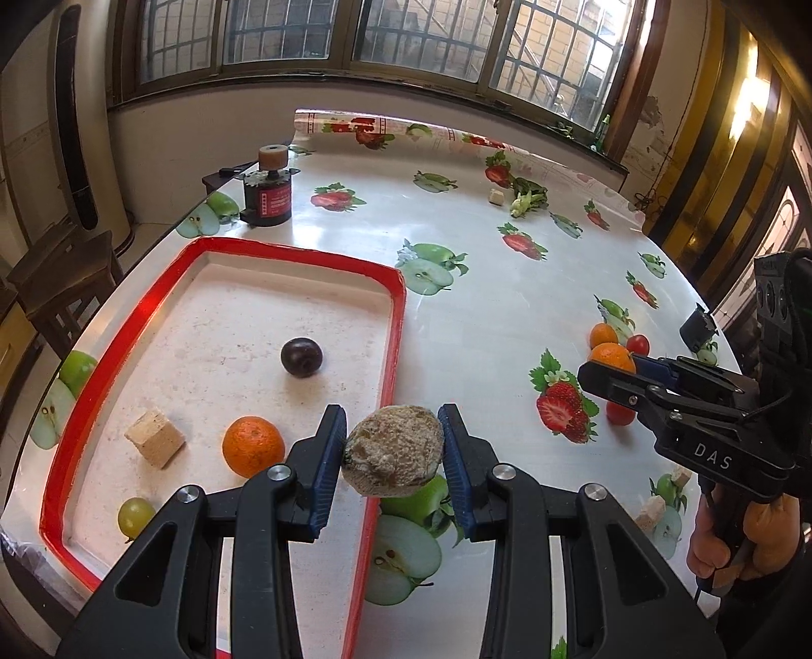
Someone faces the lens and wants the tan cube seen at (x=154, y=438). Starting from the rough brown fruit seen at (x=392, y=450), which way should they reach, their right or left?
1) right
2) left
1
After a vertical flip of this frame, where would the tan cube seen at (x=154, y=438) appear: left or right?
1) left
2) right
1
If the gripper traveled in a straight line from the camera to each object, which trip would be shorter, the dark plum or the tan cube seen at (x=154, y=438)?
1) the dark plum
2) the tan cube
2
